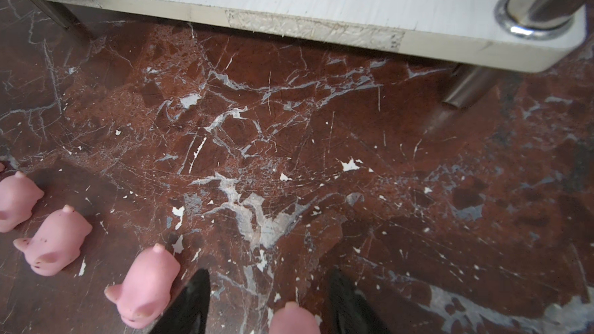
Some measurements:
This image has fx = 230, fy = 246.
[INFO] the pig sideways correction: 0.02 m to the right
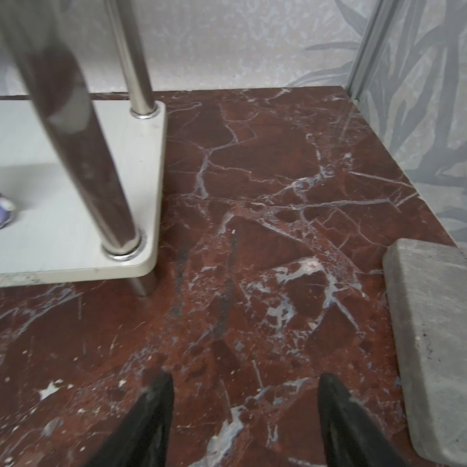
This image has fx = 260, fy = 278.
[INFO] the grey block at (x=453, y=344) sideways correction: 0.16 m to the right
